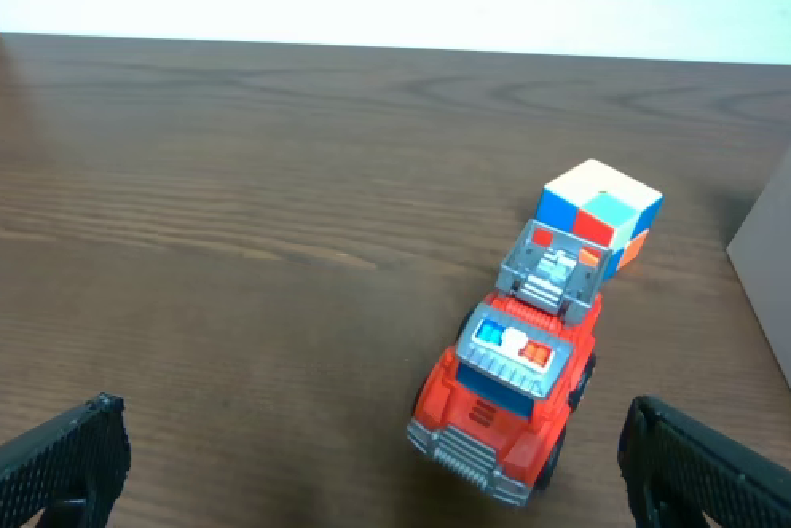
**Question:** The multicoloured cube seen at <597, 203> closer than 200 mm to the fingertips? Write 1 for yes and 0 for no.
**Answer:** 0

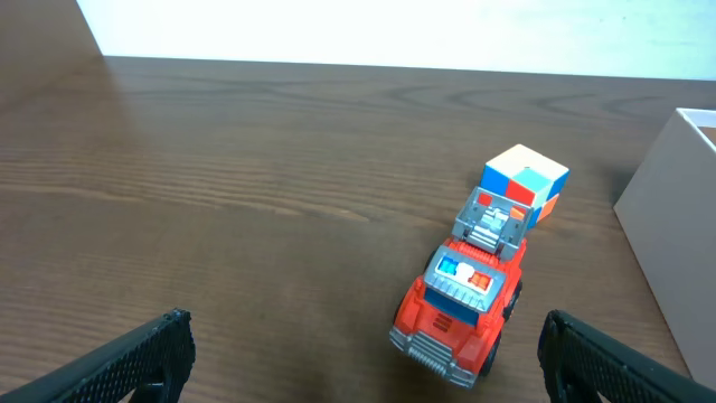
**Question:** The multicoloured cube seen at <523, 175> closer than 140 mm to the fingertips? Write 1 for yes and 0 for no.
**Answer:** 0

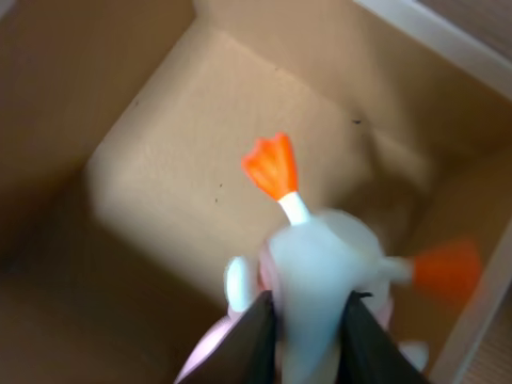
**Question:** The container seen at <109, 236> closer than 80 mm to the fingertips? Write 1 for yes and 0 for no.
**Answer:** 0

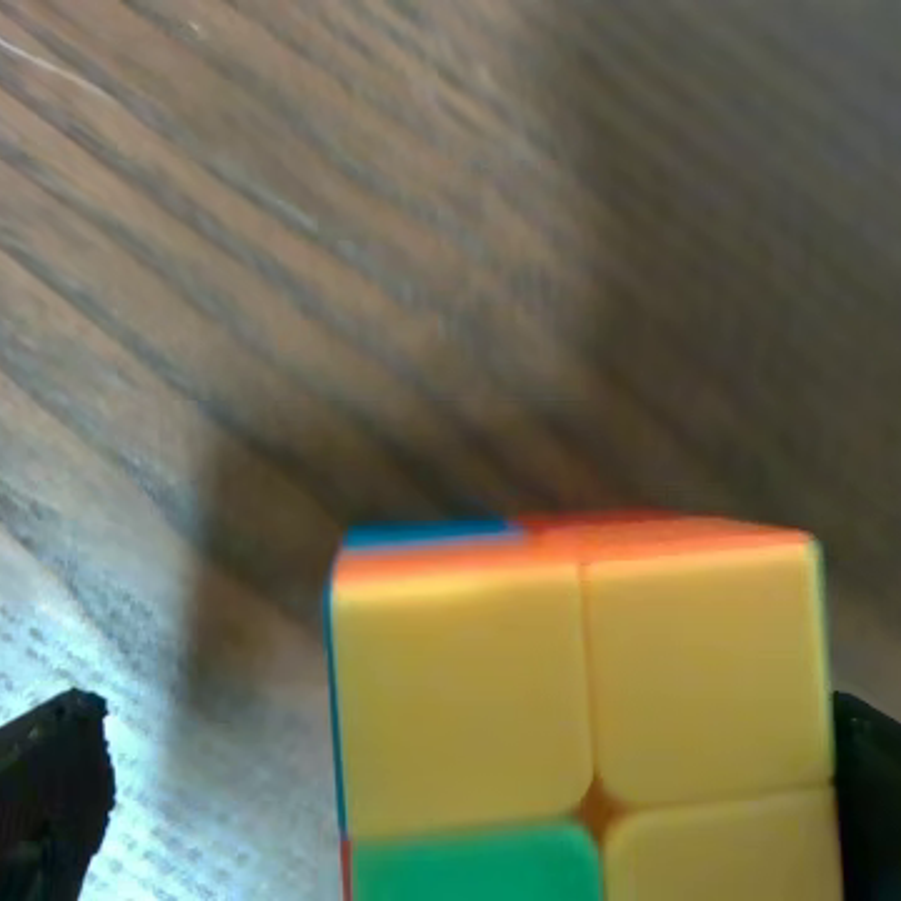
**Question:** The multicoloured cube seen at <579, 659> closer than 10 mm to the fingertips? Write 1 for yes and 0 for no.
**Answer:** 0

